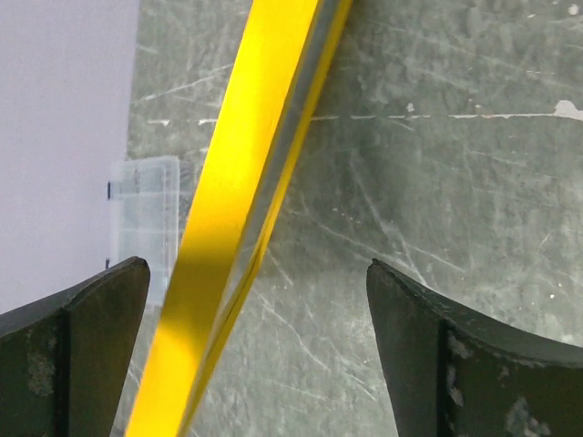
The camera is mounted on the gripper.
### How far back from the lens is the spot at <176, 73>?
I'd estimate 570 mm.

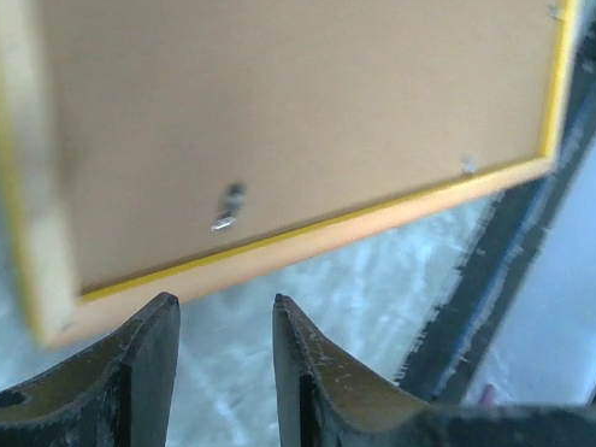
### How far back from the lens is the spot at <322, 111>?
I'd estimate 273 mm.

